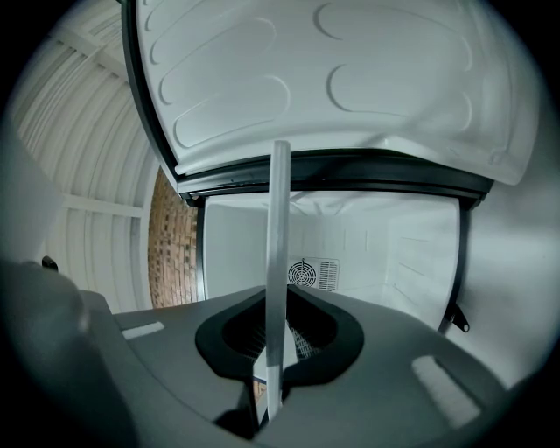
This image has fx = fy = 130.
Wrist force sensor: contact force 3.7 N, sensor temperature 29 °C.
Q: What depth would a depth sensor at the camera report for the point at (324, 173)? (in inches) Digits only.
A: 4.3
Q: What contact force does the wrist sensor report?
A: 3.7 N
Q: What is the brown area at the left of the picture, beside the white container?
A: It is a surface with a brown, brick-like pattern.
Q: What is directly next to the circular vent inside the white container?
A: A panel of narrow slots is next to the circular vent.
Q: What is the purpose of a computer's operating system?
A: An operating system manages the computer's hardware and provides services for its programs.
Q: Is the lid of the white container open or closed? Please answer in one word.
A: Open
